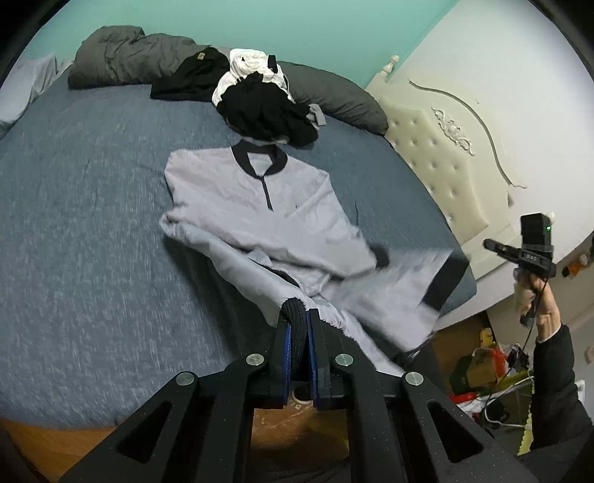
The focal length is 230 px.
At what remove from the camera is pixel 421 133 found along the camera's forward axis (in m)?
1.046

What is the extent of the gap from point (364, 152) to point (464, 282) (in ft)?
2.619

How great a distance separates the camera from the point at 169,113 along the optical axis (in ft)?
1.811

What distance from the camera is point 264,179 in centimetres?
56.5

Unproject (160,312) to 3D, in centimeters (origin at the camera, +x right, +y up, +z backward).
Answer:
(-21.0, -10.0, -29.7)

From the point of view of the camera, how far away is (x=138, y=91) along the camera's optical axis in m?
0.535

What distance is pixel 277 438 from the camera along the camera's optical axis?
1.920 ft

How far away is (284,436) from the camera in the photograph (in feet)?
1.974

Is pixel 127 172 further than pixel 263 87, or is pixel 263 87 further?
pixel 263 87

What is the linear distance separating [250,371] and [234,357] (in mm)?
293

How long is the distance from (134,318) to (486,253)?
1325mm

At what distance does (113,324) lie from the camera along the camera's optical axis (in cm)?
24.6

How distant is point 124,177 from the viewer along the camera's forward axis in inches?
14.88

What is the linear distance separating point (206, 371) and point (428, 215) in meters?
1.075

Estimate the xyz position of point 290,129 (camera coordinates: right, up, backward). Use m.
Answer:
(-0.015, 0.411, -0.698)

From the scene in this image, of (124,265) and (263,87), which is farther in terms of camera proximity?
(263,87)

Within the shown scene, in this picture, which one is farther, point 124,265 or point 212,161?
point 212,161

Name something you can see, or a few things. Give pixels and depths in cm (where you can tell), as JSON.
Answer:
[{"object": "blue bed", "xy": [85, 238]}, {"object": "light grey jacket", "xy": [260, 208], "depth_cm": 51.0}, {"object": "cream padded headboard", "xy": [446, 149], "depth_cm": 93.6}]
